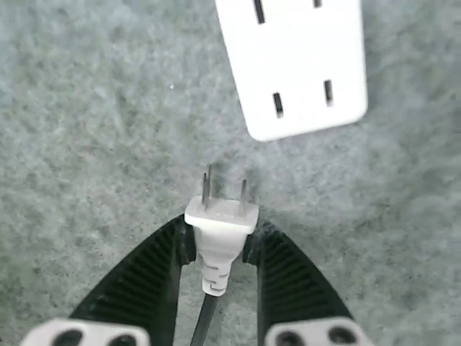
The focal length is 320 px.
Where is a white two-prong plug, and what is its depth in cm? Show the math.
Position in the image: (221, 217)
Edges: (184, 218), (243, 246)
Apparent size = √((243 - 184)² + (246 - 218)²) = 65 px
True size ≈ 2.3 cm
Depth = focal length × true size / apparent size = 320 × 2.3 / 65 = 11.3 cm
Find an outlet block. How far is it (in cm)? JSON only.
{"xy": [294, 65], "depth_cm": 7.4}
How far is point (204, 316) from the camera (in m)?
0.14
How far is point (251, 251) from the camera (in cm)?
11.1
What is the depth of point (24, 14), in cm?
9.2
